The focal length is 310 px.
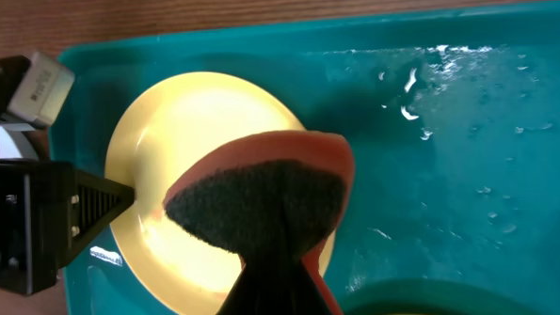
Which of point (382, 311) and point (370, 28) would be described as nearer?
point (370, 28)

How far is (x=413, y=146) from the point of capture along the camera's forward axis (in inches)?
7.41

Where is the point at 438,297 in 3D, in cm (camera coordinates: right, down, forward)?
(10.2, 9.0, 19.6)

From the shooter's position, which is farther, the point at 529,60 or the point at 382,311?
the point at 382,311

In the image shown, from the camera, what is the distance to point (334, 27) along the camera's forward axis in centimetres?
18.7

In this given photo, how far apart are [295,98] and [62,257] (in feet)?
0.546

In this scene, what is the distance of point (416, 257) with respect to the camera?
7.76 inches

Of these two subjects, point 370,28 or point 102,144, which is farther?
point 102,144

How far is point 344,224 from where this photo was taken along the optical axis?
0.209m

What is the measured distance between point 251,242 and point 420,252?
0.155 meters

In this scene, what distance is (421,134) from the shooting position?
186 mm

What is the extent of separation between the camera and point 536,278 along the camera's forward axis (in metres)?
0.178

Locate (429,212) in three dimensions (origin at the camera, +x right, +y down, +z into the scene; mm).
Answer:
(93, 34, 191)

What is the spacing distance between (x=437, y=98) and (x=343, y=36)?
6.7 centimetres

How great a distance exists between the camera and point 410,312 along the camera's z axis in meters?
0.203

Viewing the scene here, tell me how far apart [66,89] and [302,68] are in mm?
152

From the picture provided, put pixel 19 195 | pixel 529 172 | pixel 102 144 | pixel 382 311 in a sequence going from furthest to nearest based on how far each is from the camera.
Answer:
pixel 102 144 > pixel 382 311 > pixel 529 172 > pixel 19 195

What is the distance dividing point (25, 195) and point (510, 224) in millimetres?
264

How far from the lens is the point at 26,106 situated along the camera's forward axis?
171mm

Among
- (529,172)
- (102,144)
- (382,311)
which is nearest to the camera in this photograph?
(529,172)

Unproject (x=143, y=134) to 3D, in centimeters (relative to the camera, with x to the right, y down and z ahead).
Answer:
(-11.1, -1.8, 24.6)

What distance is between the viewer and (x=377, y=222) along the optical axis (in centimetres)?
20.2

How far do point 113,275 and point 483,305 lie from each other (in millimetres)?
303
